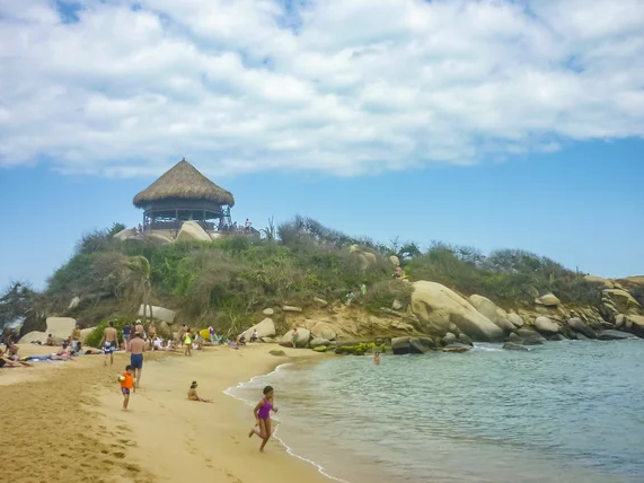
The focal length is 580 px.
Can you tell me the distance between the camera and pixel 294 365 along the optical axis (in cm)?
2407

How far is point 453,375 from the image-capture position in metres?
20.7

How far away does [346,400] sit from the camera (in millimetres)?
15291

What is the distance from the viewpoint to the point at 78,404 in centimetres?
1062

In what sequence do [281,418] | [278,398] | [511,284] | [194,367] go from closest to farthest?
[281,418]
[278,398]
[194,367]
[511,284]

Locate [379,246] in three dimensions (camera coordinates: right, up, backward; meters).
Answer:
(4.64, -0.41, -46.90)

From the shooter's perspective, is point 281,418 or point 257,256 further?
point 257,256

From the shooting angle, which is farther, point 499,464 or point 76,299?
point 76,299

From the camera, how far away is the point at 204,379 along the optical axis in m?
18.6

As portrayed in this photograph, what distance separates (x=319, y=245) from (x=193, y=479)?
34.3 meters

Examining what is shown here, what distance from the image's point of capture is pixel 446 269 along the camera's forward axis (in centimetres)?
4277

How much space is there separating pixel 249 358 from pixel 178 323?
418 inches

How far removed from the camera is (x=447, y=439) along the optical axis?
10901 mm

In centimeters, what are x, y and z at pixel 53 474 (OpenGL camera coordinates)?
(-285, -248, -620)

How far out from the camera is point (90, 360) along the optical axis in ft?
65.3

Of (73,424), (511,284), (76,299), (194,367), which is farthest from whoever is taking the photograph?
(511,284)

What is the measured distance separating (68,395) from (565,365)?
772 inches

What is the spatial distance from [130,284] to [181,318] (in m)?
3.60

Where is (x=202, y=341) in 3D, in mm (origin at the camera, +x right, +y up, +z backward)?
(-5538, -4627, -26986)

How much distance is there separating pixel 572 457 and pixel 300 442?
467 centimetres

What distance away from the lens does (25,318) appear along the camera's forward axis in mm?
34498

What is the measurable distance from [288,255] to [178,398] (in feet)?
82.4

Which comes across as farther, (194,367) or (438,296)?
(438,296)
